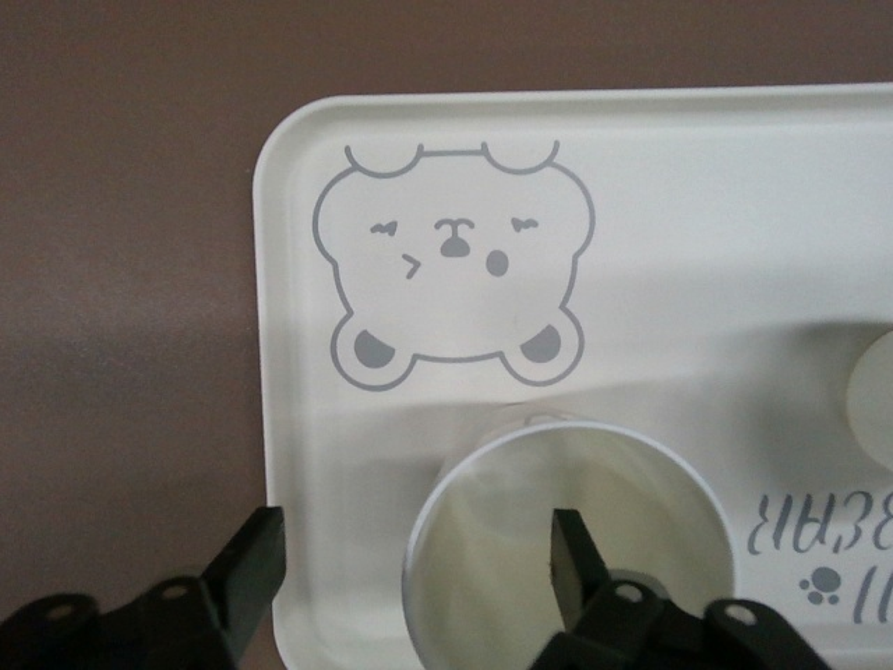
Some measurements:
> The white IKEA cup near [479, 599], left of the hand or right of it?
Right.
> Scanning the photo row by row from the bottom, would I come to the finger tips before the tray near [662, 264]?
Yes.
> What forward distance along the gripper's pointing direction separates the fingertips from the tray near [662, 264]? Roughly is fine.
4 cm.
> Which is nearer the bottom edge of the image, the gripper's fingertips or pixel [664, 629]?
Pixel [664, 629].
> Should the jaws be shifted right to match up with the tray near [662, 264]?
Yes.
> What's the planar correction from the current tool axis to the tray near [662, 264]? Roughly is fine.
Right 9 cm / up 9 cm.
